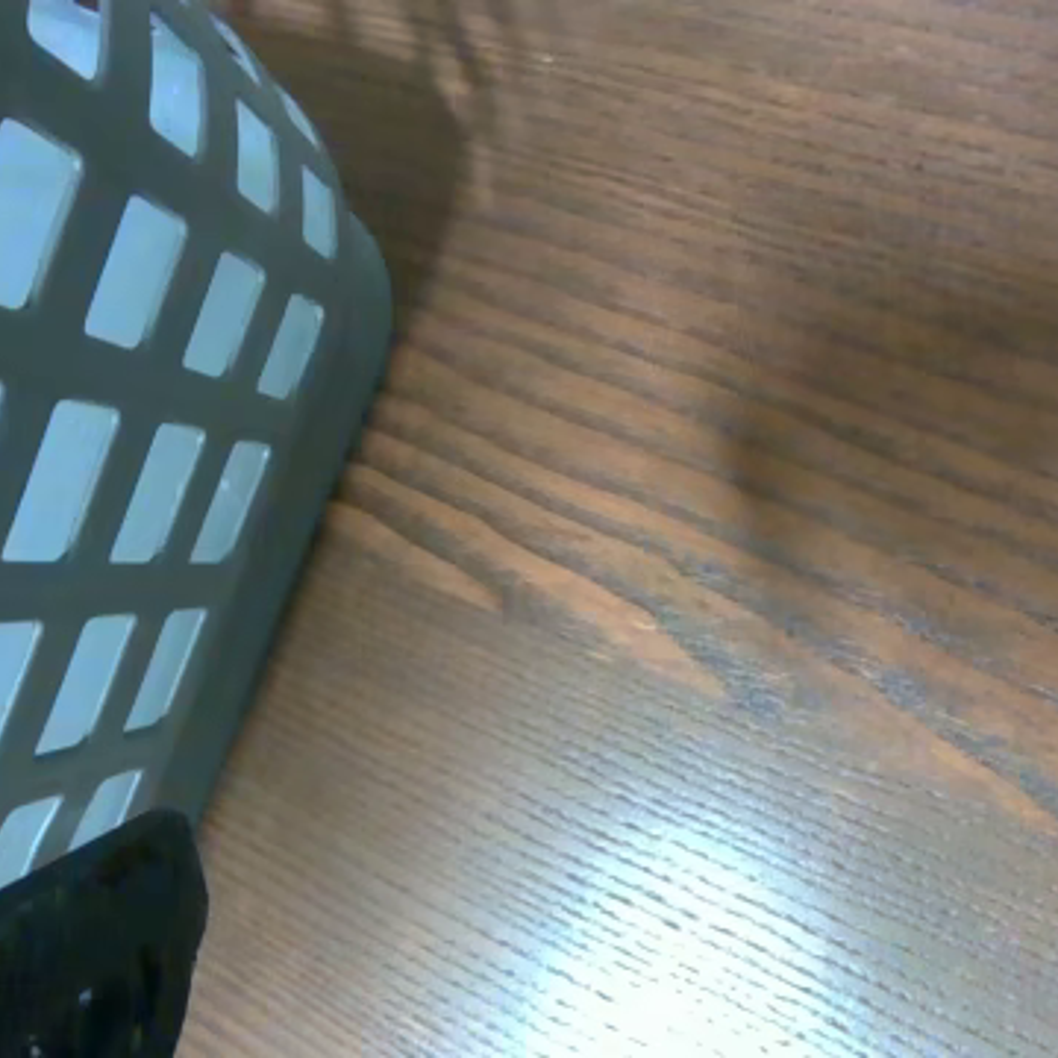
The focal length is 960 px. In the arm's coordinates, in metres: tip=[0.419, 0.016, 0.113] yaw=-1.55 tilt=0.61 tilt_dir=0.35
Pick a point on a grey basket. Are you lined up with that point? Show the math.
Grey basket: at (45, 283)
Spot straight below the gripper: (768, 747)
Error right in the picture ≈ -0.086 m
Error up in the picture ≈ 0.070 m
Picture right, in the arm's axes = (cos(yaw), sin(yaw)) = (cos(-1.55), sin(-1.55)) = (0.021, -1.000)
Picture up, in the arm's axes = (-sin(yaw), cos(yaw)) = (1.000, 0.021)
Move = error right × picture right + error up × picture up = -0.086 × (0.021, -1.000) + 0.070 × (1.000, 0.021) = (0.068, 0.087) m
New position = tip + move = (0.419, 0.016) + (0.068, 0.087) = (0.487, 0.103) m
Distance to move = √(0.068² + 0.087²) = 0.110 m
Lined up (within 0.02 m)? 0.110 ≥ 0.02, so no
